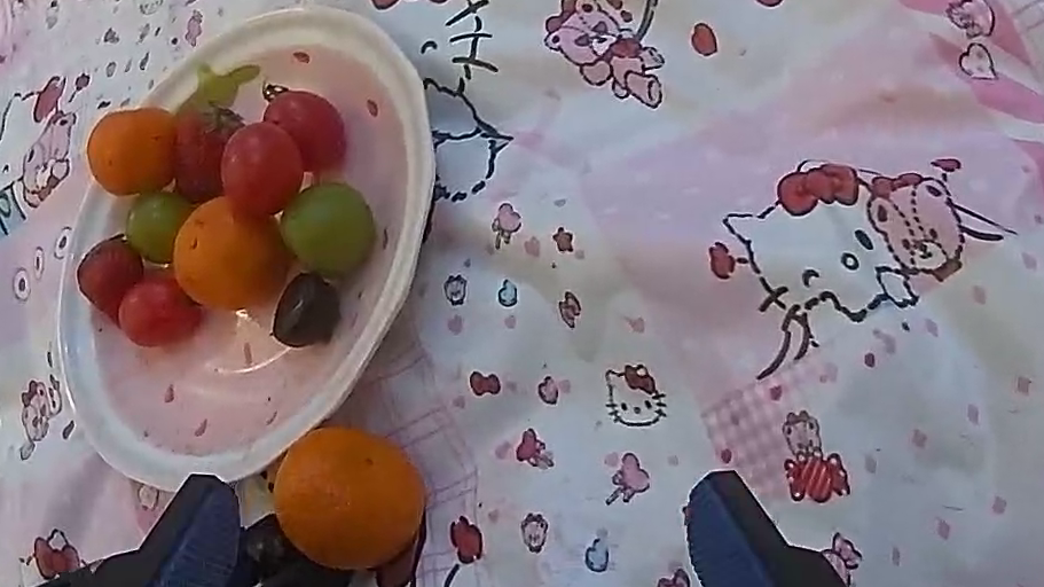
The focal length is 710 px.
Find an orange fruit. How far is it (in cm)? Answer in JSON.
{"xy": [347, 488], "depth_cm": 18.9}
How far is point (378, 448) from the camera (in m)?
0.200
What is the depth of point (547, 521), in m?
0.180
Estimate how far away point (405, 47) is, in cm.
25.1
